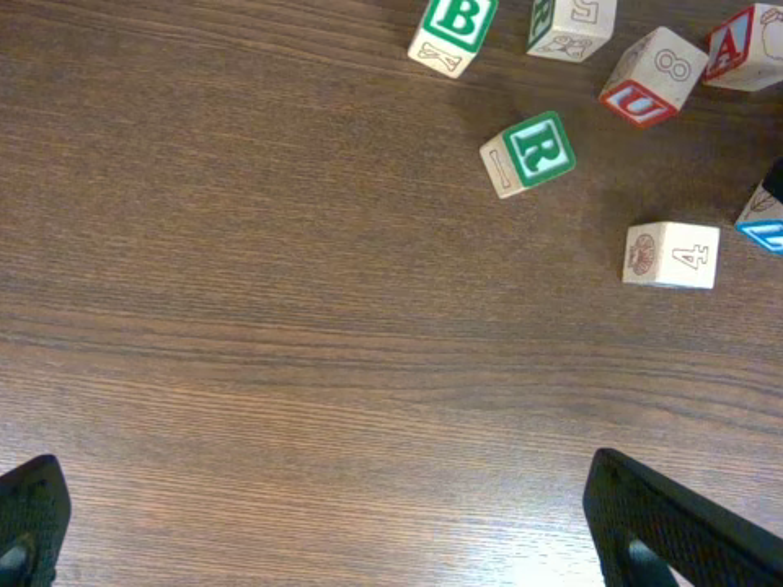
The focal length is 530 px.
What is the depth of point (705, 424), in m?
0.29
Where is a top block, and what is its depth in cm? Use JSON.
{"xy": [759, 43], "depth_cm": 25.8}
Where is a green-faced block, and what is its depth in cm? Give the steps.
Pixel: (534, 139)
Edges: (527, 119), (551, 178)
Size in the image = sqrt((551 - 527)**2 + (178 - 119)**2) = 64 px
Real size ~ 3.0 cm
Distance from the camera = focal length * real size / size in the image = 530 * 3.0 / 64 = 24.8 cm
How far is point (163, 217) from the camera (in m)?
0.27
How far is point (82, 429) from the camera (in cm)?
27.1
